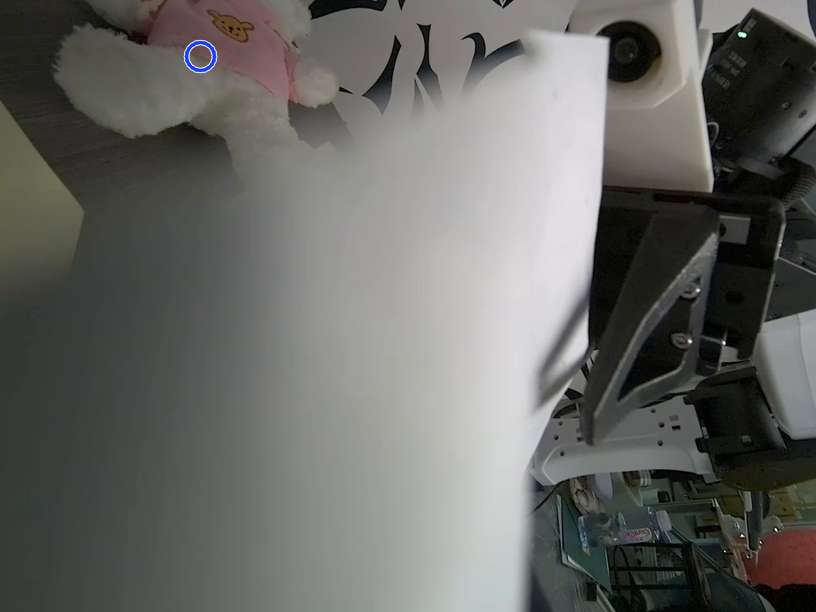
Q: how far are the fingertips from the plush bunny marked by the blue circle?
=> 42.3cm
